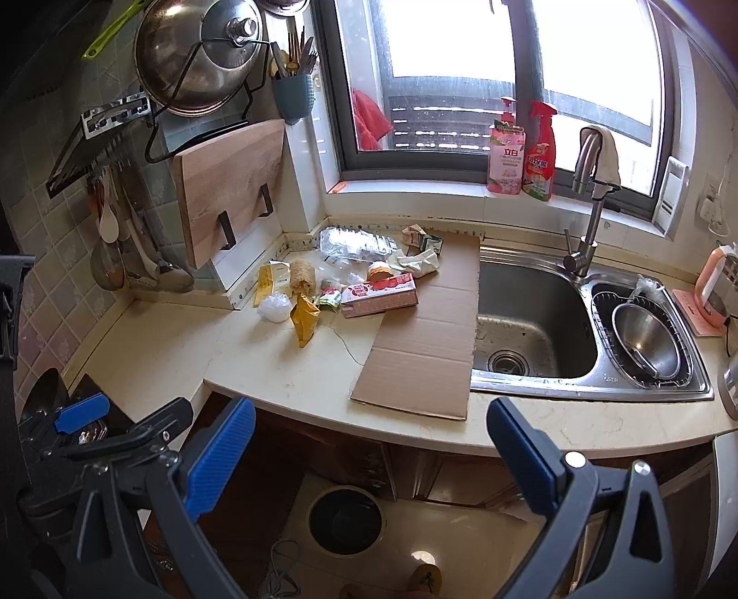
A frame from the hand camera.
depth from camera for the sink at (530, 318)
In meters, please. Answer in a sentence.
The sink at (530, 318) lies at roughly 0.689 m from the camera.
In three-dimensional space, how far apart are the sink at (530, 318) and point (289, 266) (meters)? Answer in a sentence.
The sink at (530, 318) and point (289, 266) sit about 0.642 m from each other.
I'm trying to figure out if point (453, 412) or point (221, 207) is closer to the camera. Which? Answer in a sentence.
Of point (453, 412) and point (221, 207), the lower depth value goes to point (453, 412).
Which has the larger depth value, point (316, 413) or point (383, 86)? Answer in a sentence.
Between point (316, 413) and point (383, 86), the object deeper in the scene is point (383, 86).
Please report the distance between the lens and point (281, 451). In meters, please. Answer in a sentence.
Measured from the camera, point (281, 451) is 0.784 m away.
